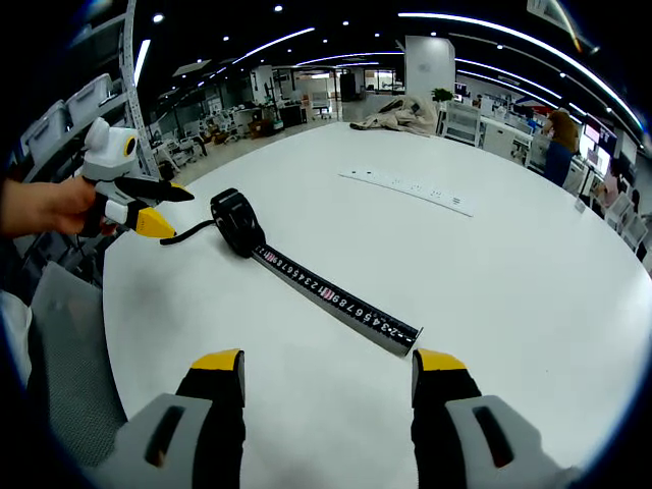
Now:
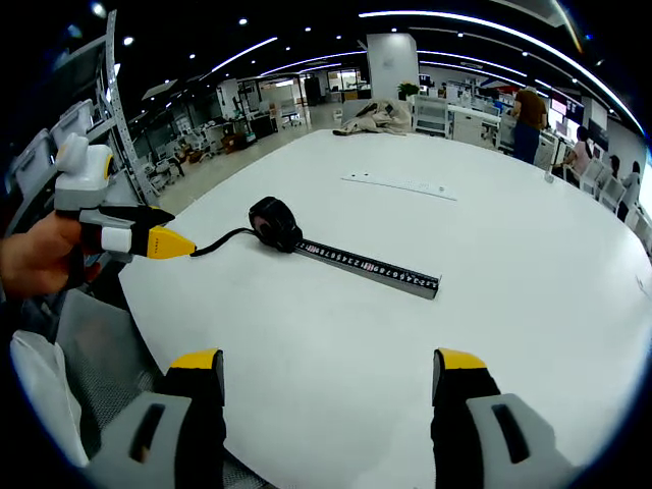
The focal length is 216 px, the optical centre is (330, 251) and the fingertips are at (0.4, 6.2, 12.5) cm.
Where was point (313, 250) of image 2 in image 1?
[270, 258]
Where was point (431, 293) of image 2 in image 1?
[403, 350]
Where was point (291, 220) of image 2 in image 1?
[251, 218]
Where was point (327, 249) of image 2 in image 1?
[285, 260]
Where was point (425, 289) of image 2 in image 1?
[395, 343]
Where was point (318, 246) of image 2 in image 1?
[277, 254]
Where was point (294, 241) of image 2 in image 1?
[254, 245]
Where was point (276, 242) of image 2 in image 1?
[232, 243]
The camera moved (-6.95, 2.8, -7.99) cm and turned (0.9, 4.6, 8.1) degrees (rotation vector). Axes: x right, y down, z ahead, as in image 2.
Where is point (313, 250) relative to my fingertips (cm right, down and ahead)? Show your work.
Match in image 1: (270, 258)
Lens distortion: small
Without the rotation = (270, 258) rotated by (-0.9, -4.6, -8.1) degrees = (253, 271)
Disparity in x = 253 - 313 = -60 px
Pixels from centre = 253 - 330 = -77 px
Depth = (focal length * move right - pixels from centre * move ahead) / disparity = (216 * (-6.95) - (-77) * (-7.99)) / (-60) = (-1501.2 - 615.23) / (-60) = -2116.43 / (-60) = 35.3 cm
Right of the camera = (x - centre x) * depth / focal length = (313 - 330) * 35.3 / 216 = -2.8 cm
Down from the camera = (y - centre y) * depth / focal length = (250 - 251) * 35.3 / 216 = -0.2 cm
Offset = (right, down, depth) - fingertips = (-2.8, -0.2, 35.3) - (0.4, 6.2, 12.5) = (-3.2, -6.4, 22.8) cm
Between the fingers? no
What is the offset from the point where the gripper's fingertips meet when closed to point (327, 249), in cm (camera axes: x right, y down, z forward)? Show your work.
Match in image 1: (285, 260)
Lens distortion: small
Without the rotation = (285, 260) rotated by (-0.9, -4.6, -8.1) degrees = (269, 271)
Disparity in x = 269 - 327 = -58 px
Pixels from centre = 269 - 330 = -61 px
Depth = (focal length * move right - pixels from centre * move ahead) / disparity = (216 * (-6.95) - (-61) * (-7.99)) / (-58) = (-1501.2 - 487.39) / (-58) = -1988.59 / (-58) = 34.3 cm
Right of the camera = (x - centre x) * depth / focal length = (327 - 330) * 34.3 / 216 = -0.5 cm
Down from the camera = (y - centre y) * depth / focal length = (249 - 251) * 34.3 / 216 = -0.3 cm
Offset = (right, down, depth) - fingertips = (-0.5, -0.3, 34.3) - (0.4, 6.2, 12.5) = (-0.9, -6.5, 21.8) cm
Between the fingers? no
